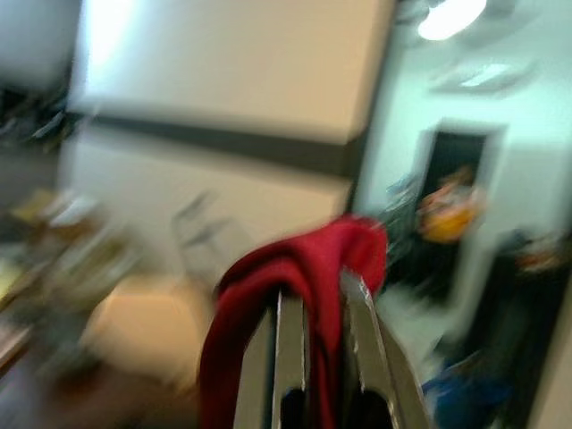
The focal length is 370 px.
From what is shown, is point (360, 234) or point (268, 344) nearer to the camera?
point (268, 344)

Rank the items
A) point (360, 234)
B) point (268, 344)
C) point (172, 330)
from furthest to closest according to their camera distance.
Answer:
point (172, 330)
point (360, 234)
point (268, 344)

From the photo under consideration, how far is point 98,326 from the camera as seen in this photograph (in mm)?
816

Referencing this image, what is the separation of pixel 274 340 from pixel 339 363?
0.01 m

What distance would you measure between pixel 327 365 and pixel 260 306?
2.4 centimetres

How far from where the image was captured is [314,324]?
8.0cm

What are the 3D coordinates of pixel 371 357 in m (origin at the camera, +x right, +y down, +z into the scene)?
(0.016, 0.028, 0.070)

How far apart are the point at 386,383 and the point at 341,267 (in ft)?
0.14

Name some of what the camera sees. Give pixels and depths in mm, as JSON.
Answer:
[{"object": "red garment", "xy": [295, 285], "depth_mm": 85}]

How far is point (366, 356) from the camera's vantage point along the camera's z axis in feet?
0.23

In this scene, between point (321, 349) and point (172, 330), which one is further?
point (172, 330)

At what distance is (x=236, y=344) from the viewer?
0.10 m

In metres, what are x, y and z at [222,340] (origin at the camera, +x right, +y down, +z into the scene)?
(-0.018, 0.035, 0.099)

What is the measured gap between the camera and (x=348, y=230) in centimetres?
11.4

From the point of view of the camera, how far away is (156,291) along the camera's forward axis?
89.4 cm

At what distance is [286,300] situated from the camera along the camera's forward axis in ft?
0.27

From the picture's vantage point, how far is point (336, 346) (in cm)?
7.8

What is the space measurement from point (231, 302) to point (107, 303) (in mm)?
857
